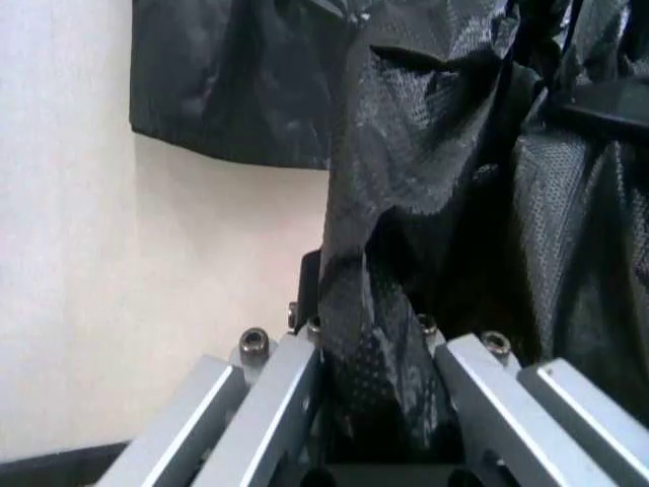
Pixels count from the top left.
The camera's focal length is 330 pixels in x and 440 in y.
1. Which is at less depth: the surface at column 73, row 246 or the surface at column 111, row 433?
the surface at column 73, row 246
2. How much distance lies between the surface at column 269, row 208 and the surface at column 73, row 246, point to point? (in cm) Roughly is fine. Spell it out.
twenty-one centimetres
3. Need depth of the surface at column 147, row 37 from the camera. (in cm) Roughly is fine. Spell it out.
twenty-seven centimetres
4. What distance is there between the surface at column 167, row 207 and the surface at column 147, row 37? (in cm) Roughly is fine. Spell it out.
fourteen centimetres
